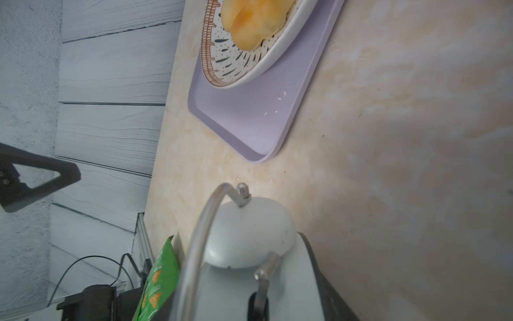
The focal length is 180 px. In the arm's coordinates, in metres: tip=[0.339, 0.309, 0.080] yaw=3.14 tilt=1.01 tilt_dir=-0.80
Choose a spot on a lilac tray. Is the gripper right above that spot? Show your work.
Lilac tray: at (232, 110)
Going straight down, the gripper lands at: (255, 273)
Gap right in the picture ≈ -0.107 m
Gap up in the picture ≈ 0.148 m
Picture right, in the arm's axes = (cos(yaw), sin(yaw)) = (cos(3.14), sin(3.14)) = (-1.000, 0.002)
Picture up, in the arm's axes = (-sin(yaw), cos(yaw)) = (-0.002, -1.000)
Move = gap right × picture right + gap up × picture up = -0.107 × (-1.000, 0.002) + 0.148 × (-0.002, -1.000) = (0.107, -0.148) m
New position = tip + move = (0.339, 0.309) + (0.107, -0.148) = (0.446, 0.161) m
Length of the move = √(0.107² + (-0.148)²) = 0.183 m
Lined up (within 0.02 m)? 0.183 ≥ 0.02, so no
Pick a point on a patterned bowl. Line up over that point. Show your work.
Patterned bowl: at (230, 66)
Going straight down, the gripper lands at: (255, 273)
Gap right in the picture ≈ -0.085 m
Gap up in the picture ≈ 0.186 m
Picture right, in the arm's axes = (cos(yaw), sin(yaw)) = (cos(3.14), sin(3.14)) = (-1.000, 0.002)
Picture up, in the arm's axes = (-sin(yaw), cos(yaw)) = (-0.002, -1.000)
Move = gap right × picture right + gap up × picture up = -0.085 × (-1.000, 0.002) + 0.186 × (-0.002, -1.000) = (0.085, -0.186) m
New position = tip + move = (0.339, 0.309) + (0.085, -0.186) = (0.424, 0.123) m
Length of the move = √(0.085² + (-0.186)²) = 0.205 m
Lined up to begin with (within 0.02 m)? 0.205 ≥ 0.02, so no
